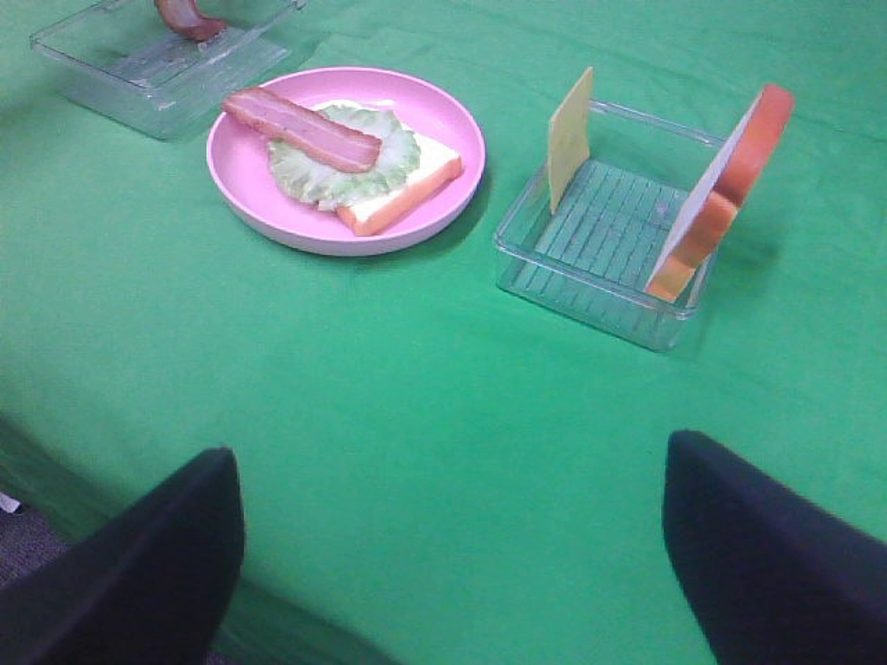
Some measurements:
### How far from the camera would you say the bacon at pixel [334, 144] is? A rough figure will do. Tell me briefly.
I'd say 0.51m.

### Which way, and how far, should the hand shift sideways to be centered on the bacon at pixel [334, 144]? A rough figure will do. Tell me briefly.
Close to 0.07m left.

